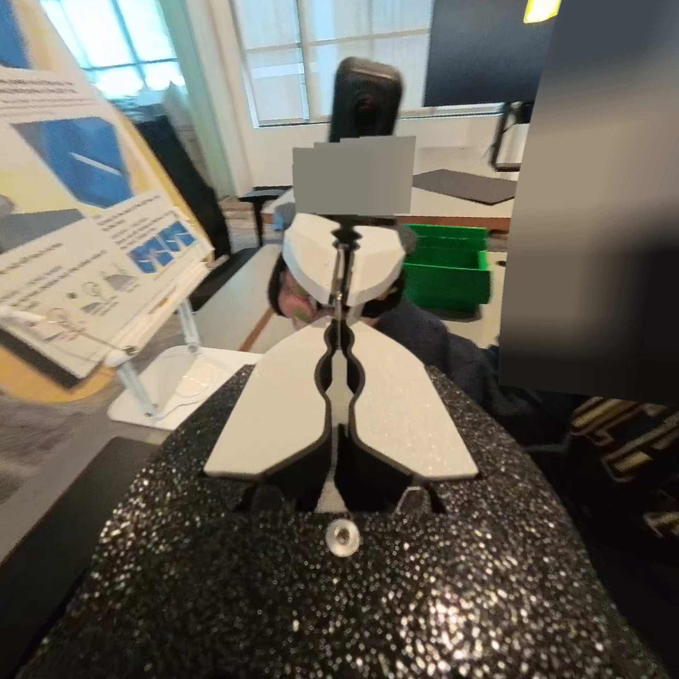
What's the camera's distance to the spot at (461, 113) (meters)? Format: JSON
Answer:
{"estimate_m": 3.175}
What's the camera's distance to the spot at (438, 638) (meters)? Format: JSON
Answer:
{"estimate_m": 0.039}
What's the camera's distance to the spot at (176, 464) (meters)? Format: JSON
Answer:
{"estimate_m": 0.065}
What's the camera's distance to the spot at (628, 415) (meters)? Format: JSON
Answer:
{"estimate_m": 0.238}
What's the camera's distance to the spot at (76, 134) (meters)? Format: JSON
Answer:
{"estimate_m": 0.309}
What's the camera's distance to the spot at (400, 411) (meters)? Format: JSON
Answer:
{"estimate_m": 0.079}
